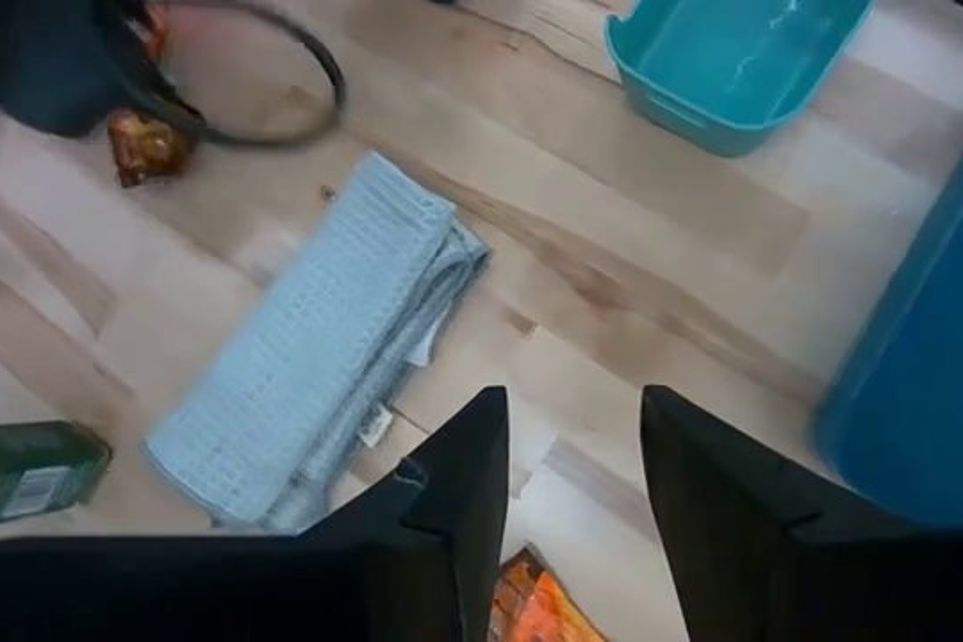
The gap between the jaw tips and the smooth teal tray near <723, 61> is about 0.292 metres.
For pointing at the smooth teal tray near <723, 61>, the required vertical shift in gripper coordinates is up.
